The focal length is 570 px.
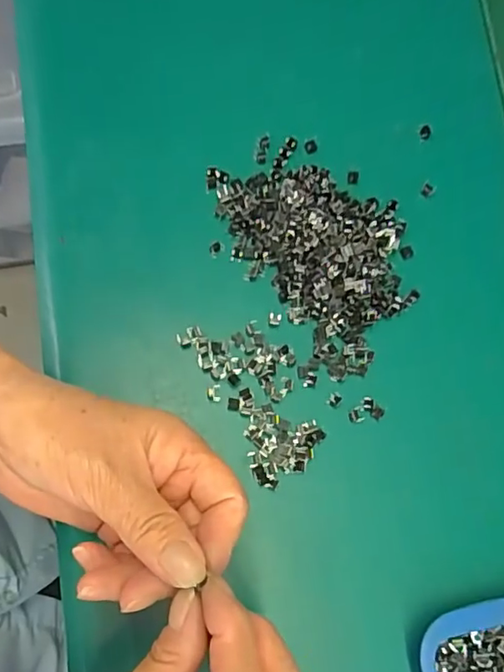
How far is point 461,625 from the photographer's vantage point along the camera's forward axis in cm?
26.8

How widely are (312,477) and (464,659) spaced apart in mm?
123

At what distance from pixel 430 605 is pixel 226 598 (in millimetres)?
155

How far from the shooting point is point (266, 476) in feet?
1.004

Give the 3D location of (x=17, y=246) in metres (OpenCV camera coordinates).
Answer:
(-0.449, -0.145, 1.128)

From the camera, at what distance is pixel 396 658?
0.271 metres

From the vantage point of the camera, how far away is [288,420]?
32.0 cm

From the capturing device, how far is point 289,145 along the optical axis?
385 millimetres

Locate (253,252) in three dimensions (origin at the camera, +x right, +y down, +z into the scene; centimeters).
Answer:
(0.0, -4.0, 35.6)

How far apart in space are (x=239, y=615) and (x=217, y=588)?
0.53 inches

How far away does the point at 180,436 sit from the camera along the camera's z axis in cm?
23.0

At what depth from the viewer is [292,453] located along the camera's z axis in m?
0.311

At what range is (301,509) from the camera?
11.92 inches

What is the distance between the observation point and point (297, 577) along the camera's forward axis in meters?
0.289

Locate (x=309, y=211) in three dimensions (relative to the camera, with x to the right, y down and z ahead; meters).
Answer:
(0.033, -0.063, 0.358)
